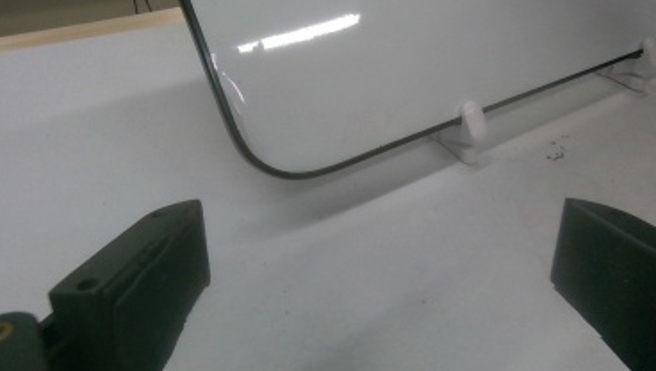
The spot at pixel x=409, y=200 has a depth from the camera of 205 millimetres.
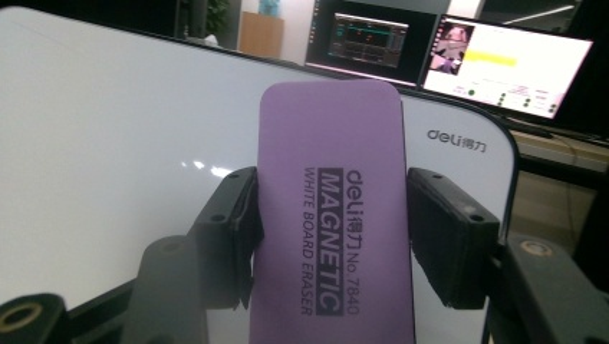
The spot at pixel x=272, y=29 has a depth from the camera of 4068 millimetres.
